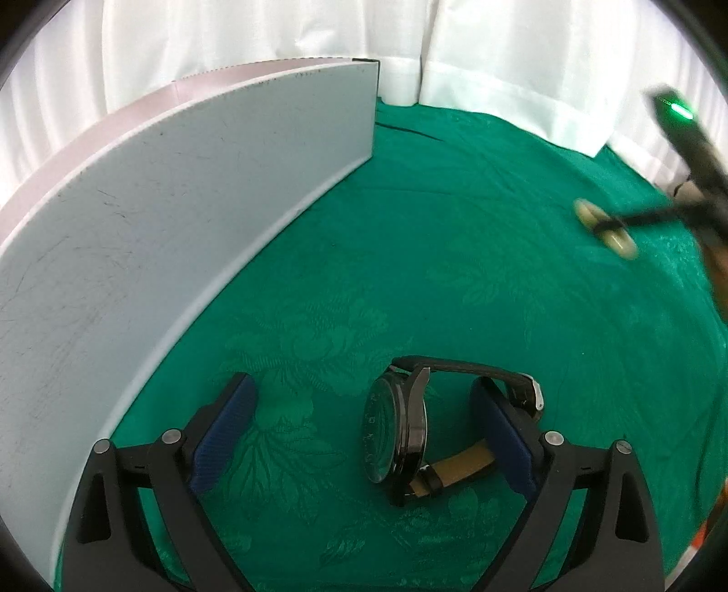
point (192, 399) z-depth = 9.8 cm
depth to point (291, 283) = 13.9 cm
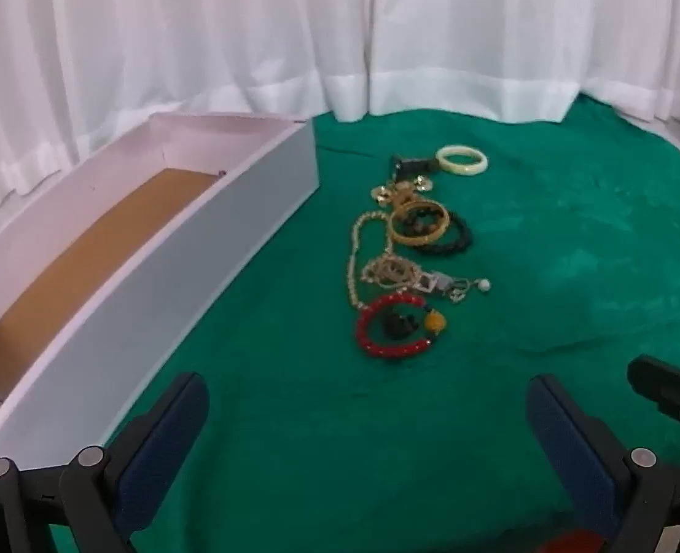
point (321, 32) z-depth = 56.1 cm
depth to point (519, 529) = 18.1 cm
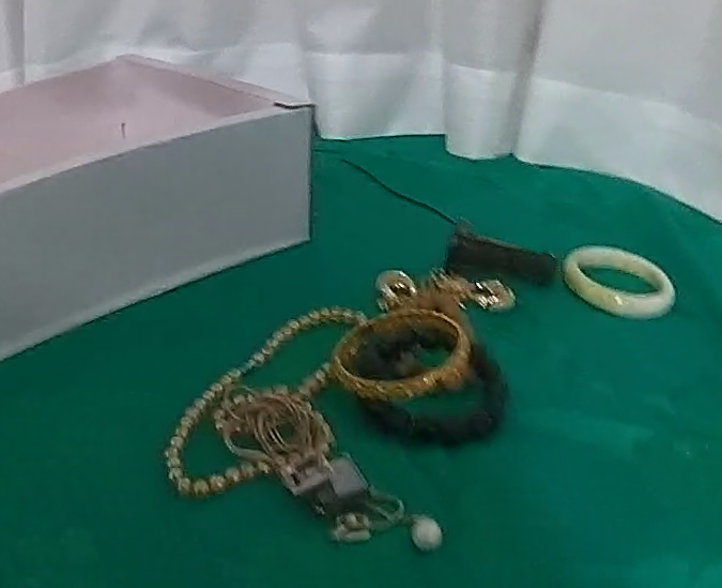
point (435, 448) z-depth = 26.3 cm
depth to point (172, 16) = 63.0 cm
